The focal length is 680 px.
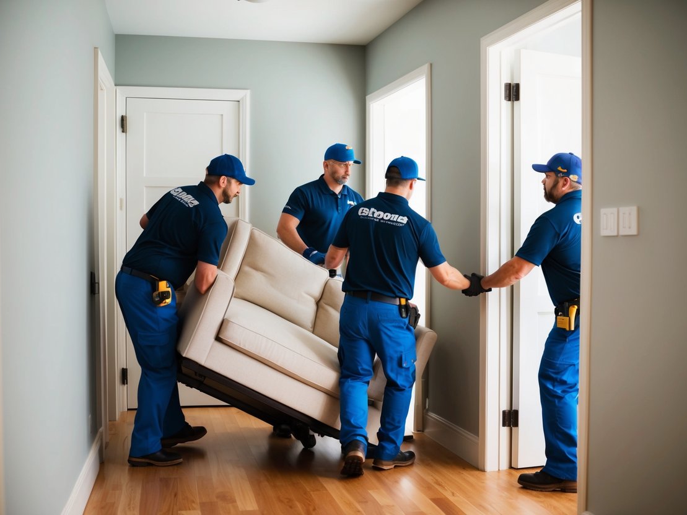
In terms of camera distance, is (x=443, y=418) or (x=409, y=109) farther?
(x=409, y=109)

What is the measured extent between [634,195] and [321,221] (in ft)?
7.92

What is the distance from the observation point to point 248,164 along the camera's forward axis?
5237 millimetres

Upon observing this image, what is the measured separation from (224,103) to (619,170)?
3.51 meters

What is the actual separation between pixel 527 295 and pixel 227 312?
1.56 meters

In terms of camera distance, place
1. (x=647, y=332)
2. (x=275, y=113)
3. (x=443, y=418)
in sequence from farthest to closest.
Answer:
(x=275, y=113) → (x=443, y=418) → (x=647, y=332)

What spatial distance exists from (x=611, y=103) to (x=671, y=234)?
22.4 inches

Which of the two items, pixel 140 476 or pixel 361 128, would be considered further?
pixel 361 128

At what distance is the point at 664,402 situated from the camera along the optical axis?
219 cm

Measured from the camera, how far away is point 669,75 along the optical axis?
7.13 ft

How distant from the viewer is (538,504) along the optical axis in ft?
9.97

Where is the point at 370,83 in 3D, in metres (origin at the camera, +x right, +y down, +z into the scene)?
(0.21, -1.37, 5.35)

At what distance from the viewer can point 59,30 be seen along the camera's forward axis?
2.54m

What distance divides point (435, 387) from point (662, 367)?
2.06 meters

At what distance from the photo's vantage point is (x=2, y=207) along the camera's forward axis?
170 centimetres

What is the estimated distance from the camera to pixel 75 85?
117 inches

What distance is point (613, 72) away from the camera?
2.44m

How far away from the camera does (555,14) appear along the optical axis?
294 cm

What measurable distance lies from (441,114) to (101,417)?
2.59 m

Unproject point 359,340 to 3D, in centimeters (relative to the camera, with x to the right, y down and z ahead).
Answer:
(8, 42, 343)

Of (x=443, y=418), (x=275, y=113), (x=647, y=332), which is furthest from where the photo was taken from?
(x=275, y=113)

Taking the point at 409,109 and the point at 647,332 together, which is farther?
the point at 409,109

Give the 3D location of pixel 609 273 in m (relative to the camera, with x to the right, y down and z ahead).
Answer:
(0.96, 0.06, 2.46)
